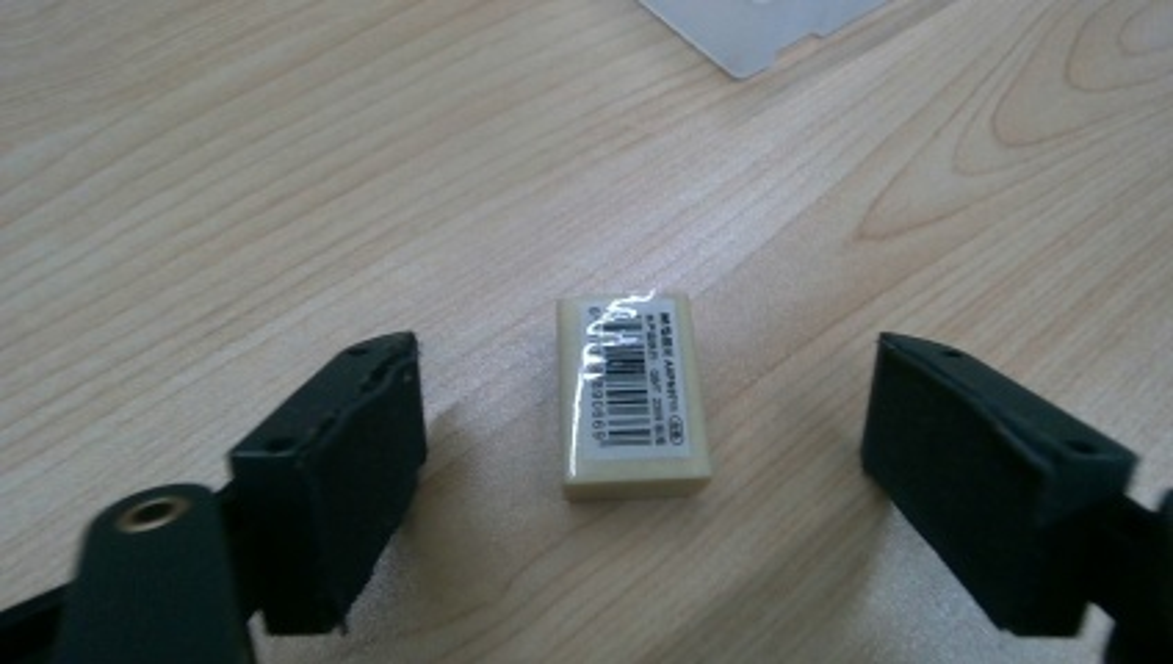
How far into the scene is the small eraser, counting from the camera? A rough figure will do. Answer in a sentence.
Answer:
The camera depth at the small eraser is 9 cm.
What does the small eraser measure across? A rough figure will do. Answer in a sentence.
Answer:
The estimated width of the small eraser is 2 cm.
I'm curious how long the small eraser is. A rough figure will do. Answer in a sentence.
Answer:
The true length of the small eraser, not its pixel size, is 3 cm.
